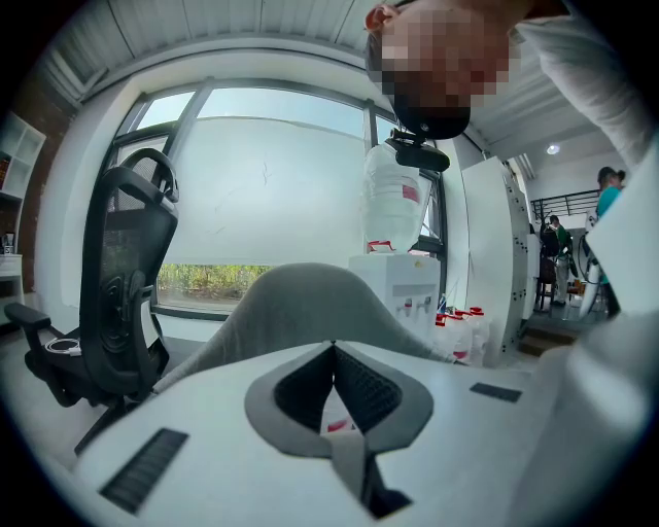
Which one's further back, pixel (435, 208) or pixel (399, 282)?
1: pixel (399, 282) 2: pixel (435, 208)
2
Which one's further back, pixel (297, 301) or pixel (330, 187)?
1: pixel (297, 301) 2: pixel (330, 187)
2
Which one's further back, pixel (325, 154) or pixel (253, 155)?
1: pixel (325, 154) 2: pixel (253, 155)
1
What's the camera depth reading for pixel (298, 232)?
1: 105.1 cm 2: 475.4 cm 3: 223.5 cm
1
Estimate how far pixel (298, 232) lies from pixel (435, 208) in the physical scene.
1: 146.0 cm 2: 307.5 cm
1
